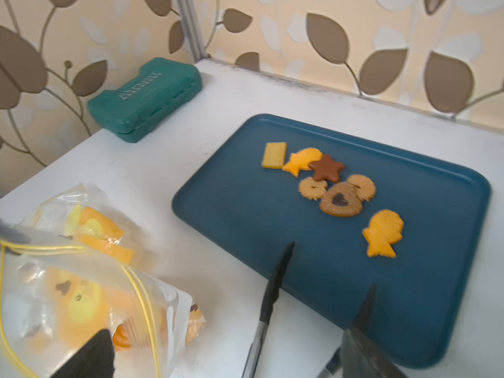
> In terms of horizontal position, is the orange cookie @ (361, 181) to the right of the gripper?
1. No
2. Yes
2
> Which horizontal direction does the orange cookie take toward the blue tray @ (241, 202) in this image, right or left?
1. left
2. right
1
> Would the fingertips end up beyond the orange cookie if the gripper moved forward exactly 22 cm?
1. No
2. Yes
1
